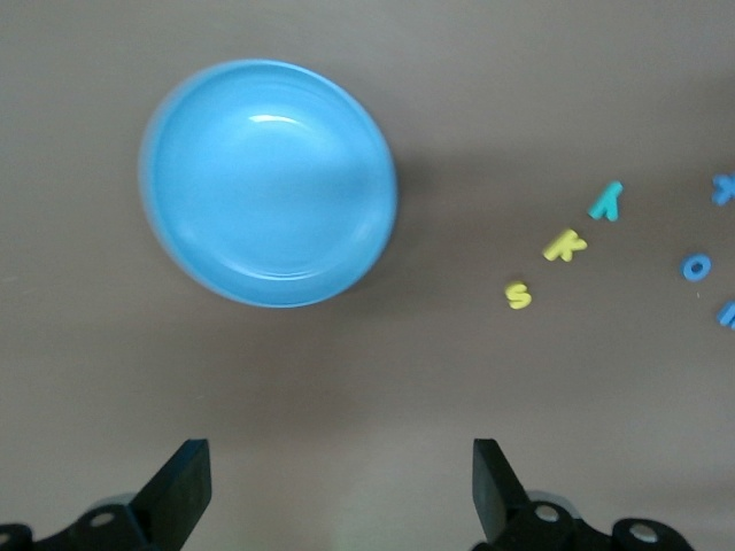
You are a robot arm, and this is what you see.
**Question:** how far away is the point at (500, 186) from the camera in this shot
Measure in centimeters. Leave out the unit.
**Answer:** 38.2

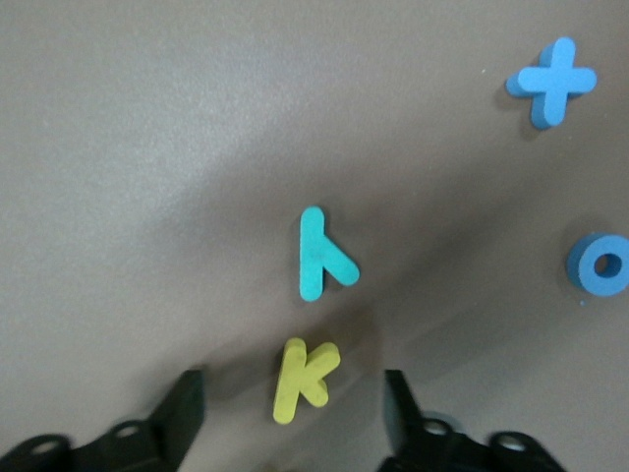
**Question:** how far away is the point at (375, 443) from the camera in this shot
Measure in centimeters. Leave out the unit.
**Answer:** 16.3

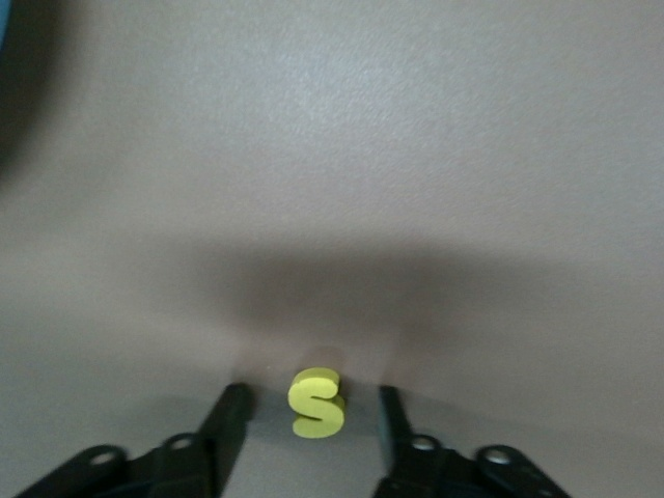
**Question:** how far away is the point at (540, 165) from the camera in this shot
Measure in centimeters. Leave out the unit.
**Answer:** 13.4

